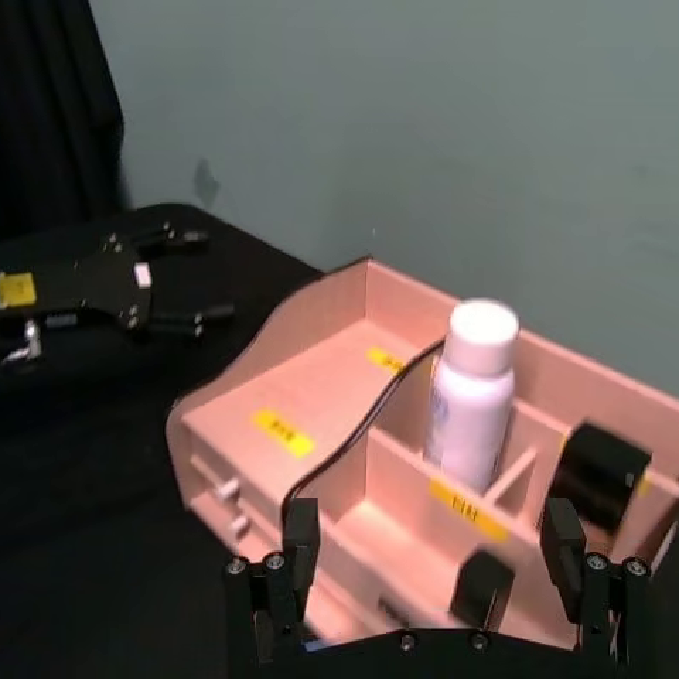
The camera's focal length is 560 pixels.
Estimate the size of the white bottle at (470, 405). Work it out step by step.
Actual size ≈ 10.2 cm
Opposite edges: (457, 478), (489, 300)
Size in pixels = √((489 − 457)² + (478 − 300)²) = 181 px
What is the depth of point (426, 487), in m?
0.31
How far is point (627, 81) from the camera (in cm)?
40.2
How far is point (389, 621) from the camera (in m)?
0.28
